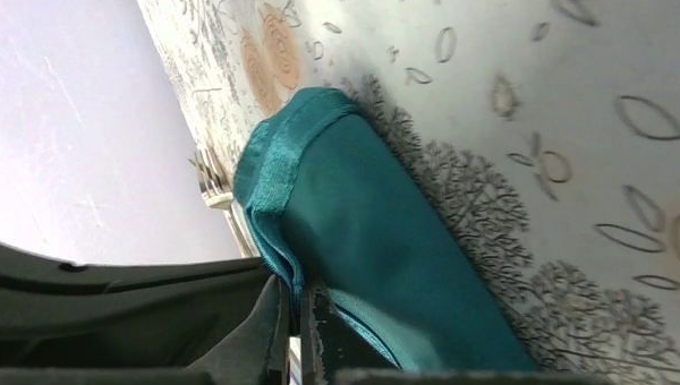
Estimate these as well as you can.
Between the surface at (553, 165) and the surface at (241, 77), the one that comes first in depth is the surface at (553, 165).
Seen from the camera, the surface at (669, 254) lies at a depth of 6.8 cm.
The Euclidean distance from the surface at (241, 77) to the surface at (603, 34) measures 19.4 cm.
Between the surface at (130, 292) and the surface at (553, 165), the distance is 11.9 cm.
